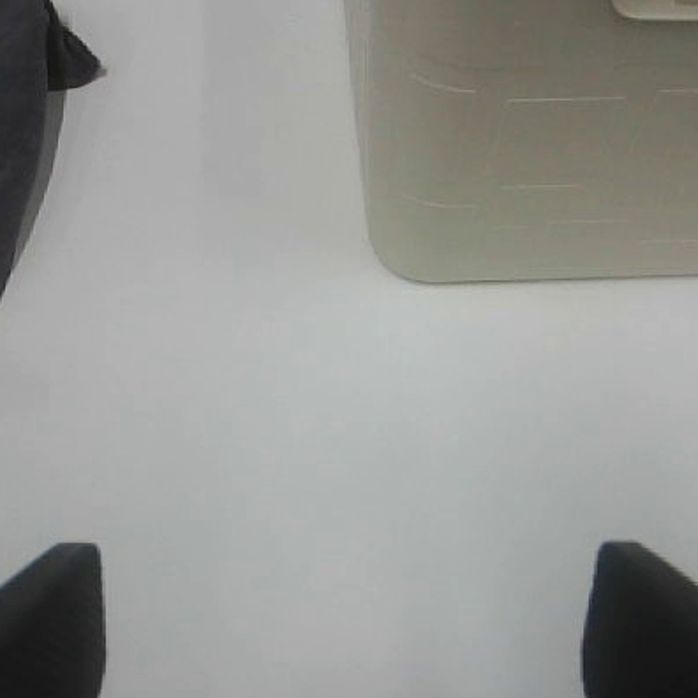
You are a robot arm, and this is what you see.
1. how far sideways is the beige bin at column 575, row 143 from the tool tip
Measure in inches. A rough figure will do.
4 inches to the right or so.
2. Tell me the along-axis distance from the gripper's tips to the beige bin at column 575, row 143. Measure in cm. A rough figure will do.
27 centimetres.
